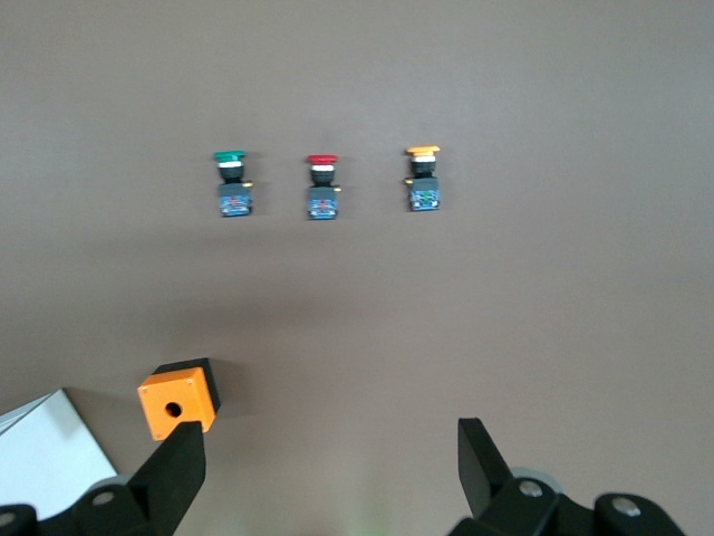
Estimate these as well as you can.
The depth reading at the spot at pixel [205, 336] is 594 millimeters.
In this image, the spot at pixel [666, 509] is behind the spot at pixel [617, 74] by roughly 149 millimeters.
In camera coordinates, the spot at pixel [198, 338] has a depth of 595 millimeters.
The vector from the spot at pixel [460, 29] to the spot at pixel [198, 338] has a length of 523 millimeters.
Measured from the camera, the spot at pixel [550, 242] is 580 millimeters away.
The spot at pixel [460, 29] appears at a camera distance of 517 millimeters.
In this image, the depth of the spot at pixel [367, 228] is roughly 568 millimeters.
